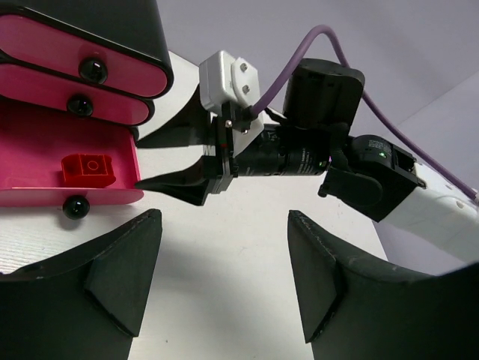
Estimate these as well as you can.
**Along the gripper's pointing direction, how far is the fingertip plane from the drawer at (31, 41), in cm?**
20.7 centimetres

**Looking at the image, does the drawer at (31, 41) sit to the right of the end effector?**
no

